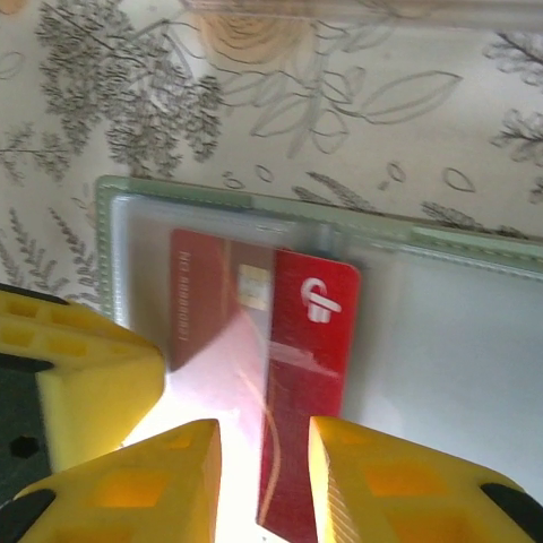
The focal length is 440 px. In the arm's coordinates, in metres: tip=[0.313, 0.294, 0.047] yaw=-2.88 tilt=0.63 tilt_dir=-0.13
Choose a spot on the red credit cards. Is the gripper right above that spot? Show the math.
Red credit cards: pixel (311, 373)
Going straight down, the gripper lands at: (311, 397)
Gap right in the picture ~ 0.001 m
Gap up in the picture ~ 0.007 m
Picture right, in the arm's axes = (cos(yaw), sin(yaw)) = (cos(-2.88), sin(-2.88)) = (-0.966, -0.259)
Picture up, in the arm's axes = (-sin(yaw), cos(yaw)) = (0.259, -0.966)
Move = gap right * picture right + gap up * picture up = 0.001 * (-0.966, -0.259) + 0.007 * (0.259, -0.966) = (0.001, -0.007) m
Target = tip + move = (0.313, 0.294) + (0.001, -0.007) = (0.314, 0.287) m
Length of the move = sqrt(0.001**2 + (-0.007)**2) = 0.007 m
Lined up (within 0.02 m)? 0.007 < 0.02, so yes
